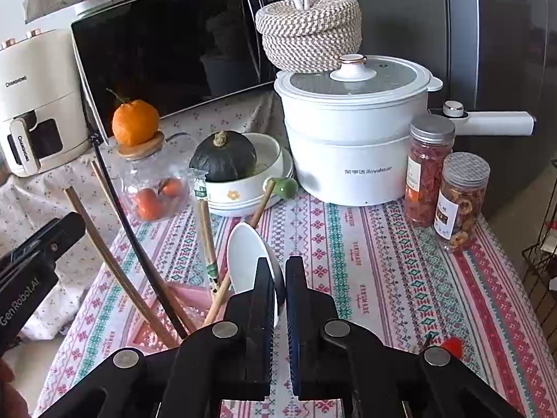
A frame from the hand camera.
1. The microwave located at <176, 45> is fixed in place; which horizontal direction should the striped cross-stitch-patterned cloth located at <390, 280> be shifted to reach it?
Left
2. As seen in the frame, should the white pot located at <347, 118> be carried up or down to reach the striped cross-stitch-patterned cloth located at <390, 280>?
Down
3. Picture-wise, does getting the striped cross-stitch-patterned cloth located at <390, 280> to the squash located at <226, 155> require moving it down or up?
Up
